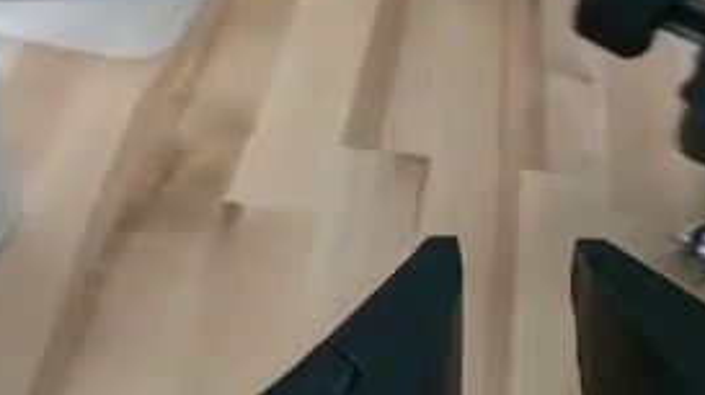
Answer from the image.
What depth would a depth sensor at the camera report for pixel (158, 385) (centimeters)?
32.5
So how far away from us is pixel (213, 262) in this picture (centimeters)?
36.2
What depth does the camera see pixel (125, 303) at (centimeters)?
34.8
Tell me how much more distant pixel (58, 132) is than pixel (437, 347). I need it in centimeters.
33.6
